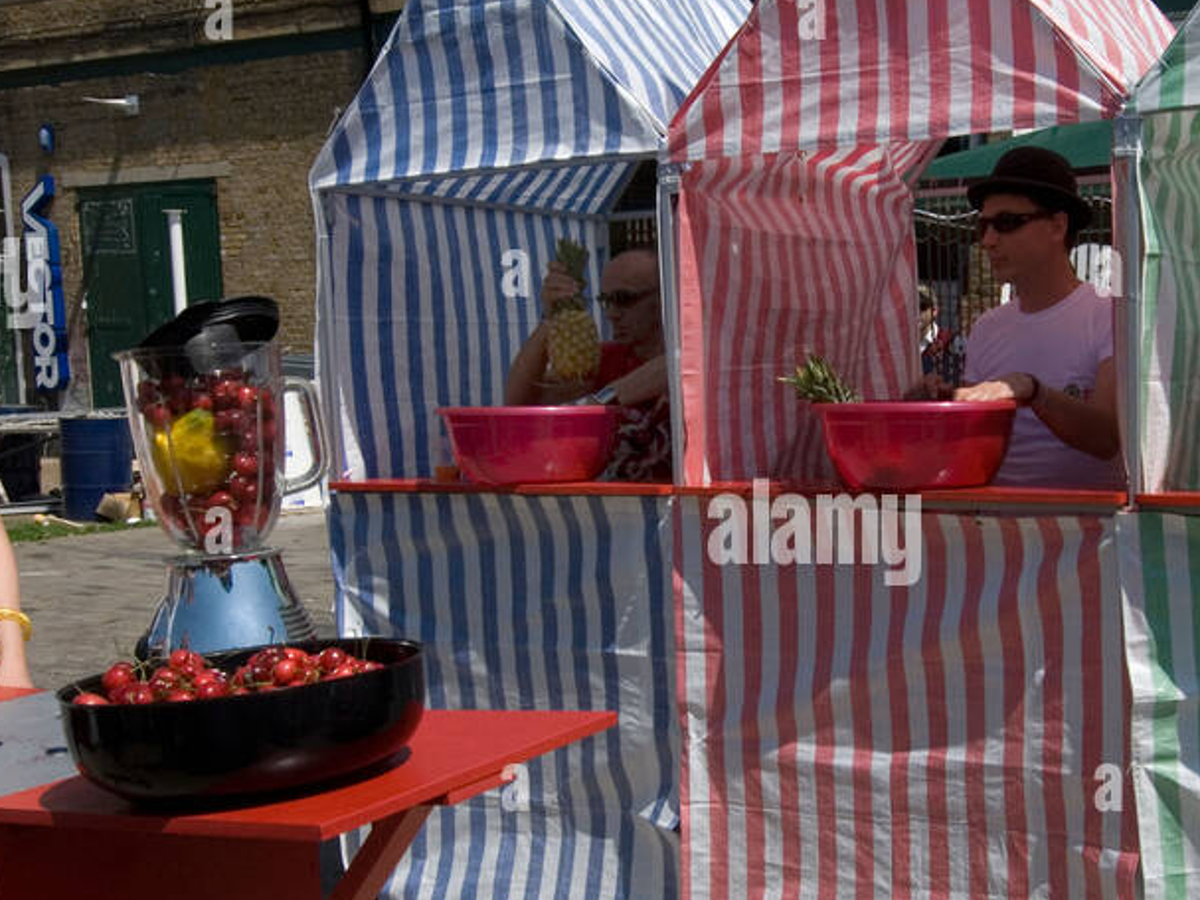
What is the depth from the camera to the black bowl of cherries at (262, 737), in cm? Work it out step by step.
Opposite edges: (66, 737), (425, 712)
Real span across the line of sight ≈ 39.0 cm
Span in the image = sqrt((425 - 66)^2 + (737 - 712)^2) = 360 px
Focal length ≈ 1740 px
Distance = focal length * real span / span in the image = 1740 * 39.0 / 360 = 188.5 cm
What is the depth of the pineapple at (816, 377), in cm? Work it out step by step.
Opposite edges: (807, 354), (848, 402)
Real span across the line of sight ≈ 16.3 cm
Span in the image = sqrt((848 - 807)^2 + (402 - 354)^2) = 63 px
Distance = focal length * real span / span in the image = 1740 * 16.3 / 63 = 450.2 cm
